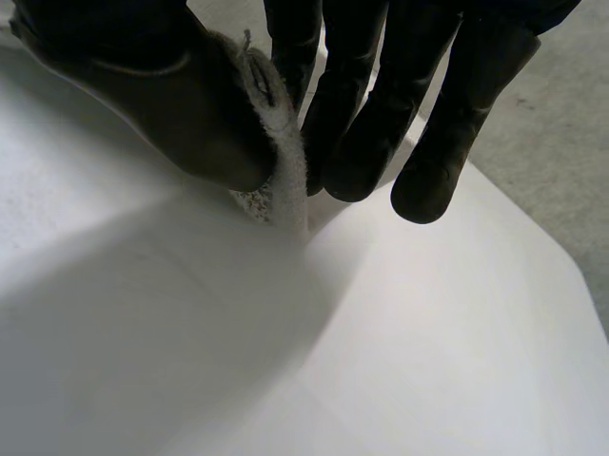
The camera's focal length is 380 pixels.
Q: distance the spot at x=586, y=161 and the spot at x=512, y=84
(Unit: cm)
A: Taking depth into account, the spot at x=586, y=161 and the spot at x=512, y=84 are 15.2cm apart.
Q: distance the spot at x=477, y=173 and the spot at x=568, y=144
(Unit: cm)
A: Taking depth into account, the spot at x=477, y=173 and the spot at x=568, y=144 are 12.8cm apart.
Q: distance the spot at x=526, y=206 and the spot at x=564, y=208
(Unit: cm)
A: Taking depth into account, the spot at x=526, y=206 and the spot at x=564, y=208 are 5.0cm apart.
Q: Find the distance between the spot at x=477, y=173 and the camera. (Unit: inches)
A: The distance between the lens and the spot at x=477, y=173 is 21.7in.
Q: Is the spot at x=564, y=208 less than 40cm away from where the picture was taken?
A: No
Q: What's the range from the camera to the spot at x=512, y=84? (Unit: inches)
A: In camera coordinates, the spot at x=512, y=84 has a depth of 20.8in.
